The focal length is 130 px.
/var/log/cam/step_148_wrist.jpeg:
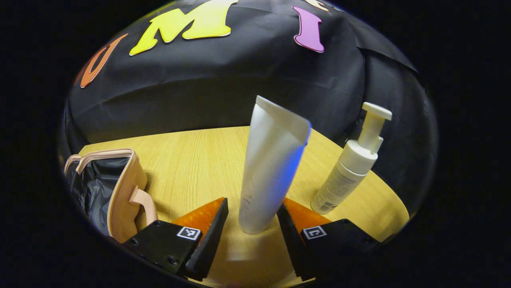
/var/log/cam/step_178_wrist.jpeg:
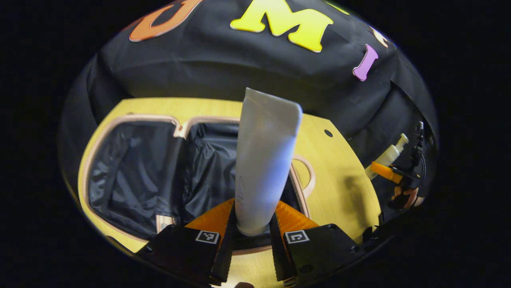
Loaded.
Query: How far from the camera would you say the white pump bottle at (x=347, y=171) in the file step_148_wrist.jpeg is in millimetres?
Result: It's 101 millimeters away.
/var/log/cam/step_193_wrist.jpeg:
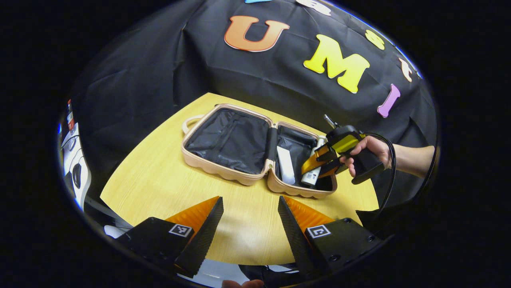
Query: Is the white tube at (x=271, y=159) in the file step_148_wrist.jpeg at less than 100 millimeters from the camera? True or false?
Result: true
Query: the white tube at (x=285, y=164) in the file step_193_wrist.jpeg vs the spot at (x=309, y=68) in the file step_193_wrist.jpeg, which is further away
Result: The spot at (x=309, y=68) in the file step_193_wrist.jpeg is further.
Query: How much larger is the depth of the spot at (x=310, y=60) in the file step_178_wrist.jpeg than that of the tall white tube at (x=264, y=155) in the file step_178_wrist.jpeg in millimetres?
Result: The spot at (x=310, y=60) in the file step_178_wrist.jpeg is 274 millimeters farther back.
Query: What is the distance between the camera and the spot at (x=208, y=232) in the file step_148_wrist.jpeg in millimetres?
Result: About 68 millimeters from the camera.
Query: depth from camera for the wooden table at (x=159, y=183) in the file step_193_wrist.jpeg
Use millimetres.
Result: 210 millimeters or so.
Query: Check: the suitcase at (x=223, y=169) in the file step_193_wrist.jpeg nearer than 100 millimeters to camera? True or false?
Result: false
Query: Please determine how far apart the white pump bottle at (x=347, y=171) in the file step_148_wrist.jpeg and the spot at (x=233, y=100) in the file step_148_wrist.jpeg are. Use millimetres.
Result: I'd say 338 millimeters.
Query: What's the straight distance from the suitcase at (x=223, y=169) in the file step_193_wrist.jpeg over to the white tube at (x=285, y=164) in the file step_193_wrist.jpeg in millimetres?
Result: My estimate is 183 millimeters.
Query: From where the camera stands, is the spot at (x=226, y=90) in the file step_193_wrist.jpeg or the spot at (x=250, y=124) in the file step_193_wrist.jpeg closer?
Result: The spot at (x=250, y=124) in the file step_193_wrist.jpeg is closer.
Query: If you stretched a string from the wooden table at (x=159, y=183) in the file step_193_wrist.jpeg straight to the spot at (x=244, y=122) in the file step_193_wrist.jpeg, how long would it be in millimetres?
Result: Straight line: 343 millimeters.
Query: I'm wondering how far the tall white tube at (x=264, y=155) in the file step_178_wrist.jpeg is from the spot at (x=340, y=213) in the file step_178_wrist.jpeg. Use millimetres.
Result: roughly 380 millimeters
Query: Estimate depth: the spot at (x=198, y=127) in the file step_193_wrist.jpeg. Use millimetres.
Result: Its depth is about 310 millimeters.
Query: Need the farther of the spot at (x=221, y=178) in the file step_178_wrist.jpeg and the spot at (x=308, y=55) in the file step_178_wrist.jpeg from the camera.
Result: The spot at (x=308, y=55) in the file step_178_wrist.jpeg.
